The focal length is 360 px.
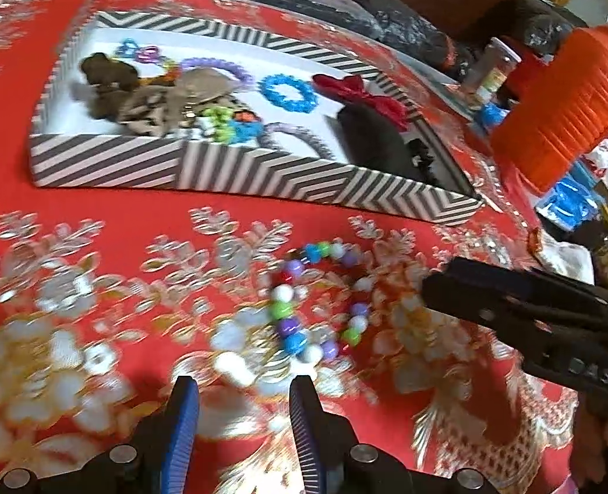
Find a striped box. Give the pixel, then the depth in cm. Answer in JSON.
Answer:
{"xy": [246, 177], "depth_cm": 19.7}

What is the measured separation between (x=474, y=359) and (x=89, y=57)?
13.03 inches

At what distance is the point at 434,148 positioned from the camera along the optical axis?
0.336 meters

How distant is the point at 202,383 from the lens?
0.447 ft

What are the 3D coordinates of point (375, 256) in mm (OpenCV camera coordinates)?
(47, 6, 232)

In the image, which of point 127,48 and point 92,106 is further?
point 127,48

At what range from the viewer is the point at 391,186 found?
23.5cm

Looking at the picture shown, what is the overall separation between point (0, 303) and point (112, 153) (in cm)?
9.0

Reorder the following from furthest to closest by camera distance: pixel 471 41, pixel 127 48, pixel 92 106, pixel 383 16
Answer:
pixel 471 41 > pixel 383 16 > pixel 127 48 > pixel 92 106

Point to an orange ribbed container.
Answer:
(566, 107)

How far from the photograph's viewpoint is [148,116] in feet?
0.591

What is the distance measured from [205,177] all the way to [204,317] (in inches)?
3.11

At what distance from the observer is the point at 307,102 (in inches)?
12.39

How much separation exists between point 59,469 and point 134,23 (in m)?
0.365

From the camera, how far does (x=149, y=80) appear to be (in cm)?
22.1

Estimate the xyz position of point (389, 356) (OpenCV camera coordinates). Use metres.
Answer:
(0.048, 0.059, 0.188)

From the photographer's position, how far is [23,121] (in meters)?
0.181

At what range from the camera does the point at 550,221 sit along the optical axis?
50.3 cm

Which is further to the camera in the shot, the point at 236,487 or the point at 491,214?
the point at 491,214
